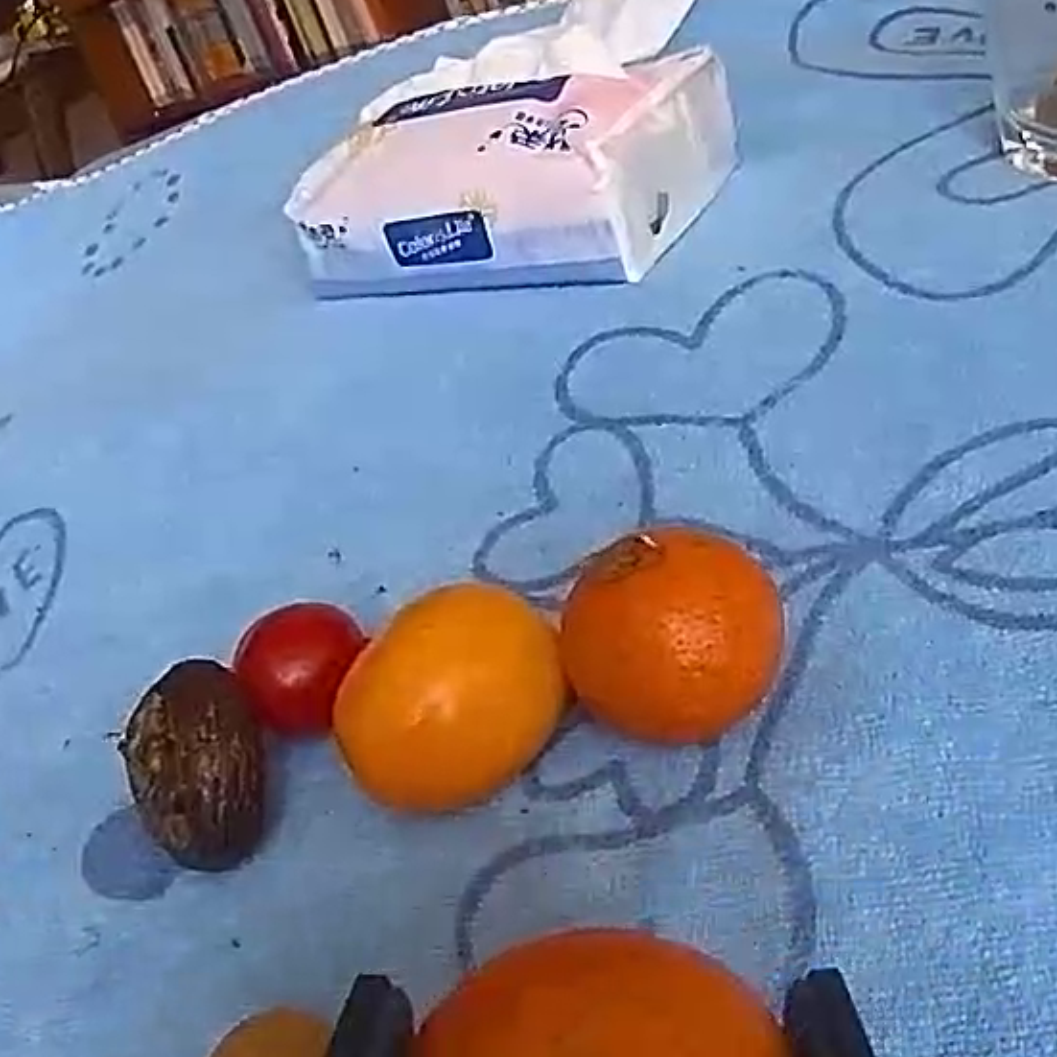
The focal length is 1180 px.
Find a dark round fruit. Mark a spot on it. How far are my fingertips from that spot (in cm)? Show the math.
Where the fingertips would meet: at (607, 1028), depth ~ 12.9 cm
Dark round fruit: at (198, 758), depth ~ 20.5 cm
Ahead = object depth - fingertip depth = 20.5 - 12.9 = 7.6 cm
Right of the fingertips ~ -7.3 cm
Down from the fingertips ~ -2.6 cm
Straight-line distance = sqrt(ahead**2 + right**2 + down**2) = sqrt(7.6**2 + (-7.3)**2 + (-2.6)**2) = 10.9 cm
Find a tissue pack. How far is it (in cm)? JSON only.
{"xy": [570, 177], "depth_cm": 30.6}
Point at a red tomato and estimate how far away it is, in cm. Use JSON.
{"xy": [294, 655], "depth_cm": 22.7}
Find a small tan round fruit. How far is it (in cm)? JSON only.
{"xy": [273, 1052], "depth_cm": 16.5}
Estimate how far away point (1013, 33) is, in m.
0.288
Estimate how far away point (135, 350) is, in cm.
40.4
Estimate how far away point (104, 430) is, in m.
0.365
